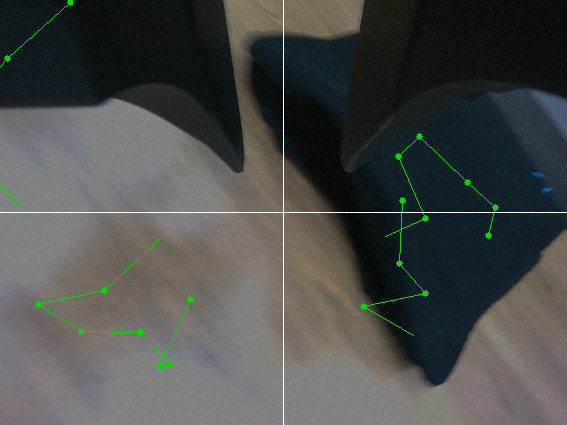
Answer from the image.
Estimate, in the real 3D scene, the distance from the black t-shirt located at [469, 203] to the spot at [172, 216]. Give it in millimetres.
233 mm

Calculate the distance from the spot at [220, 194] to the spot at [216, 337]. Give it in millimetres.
82 mm

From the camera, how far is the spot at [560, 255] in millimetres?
356 mm

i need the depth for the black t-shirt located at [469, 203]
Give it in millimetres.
285 mm

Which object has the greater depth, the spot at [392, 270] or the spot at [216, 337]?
the spot at [392, 270]

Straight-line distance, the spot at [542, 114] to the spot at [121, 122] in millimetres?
513 mm

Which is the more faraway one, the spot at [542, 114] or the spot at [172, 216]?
the spot at [542, 114]

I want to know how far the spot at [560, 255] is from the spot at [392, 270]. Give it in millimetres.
253 mm

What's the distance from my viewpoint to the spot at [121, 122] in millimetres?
200 mm

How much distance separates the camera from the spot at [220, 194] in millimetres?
213 mm

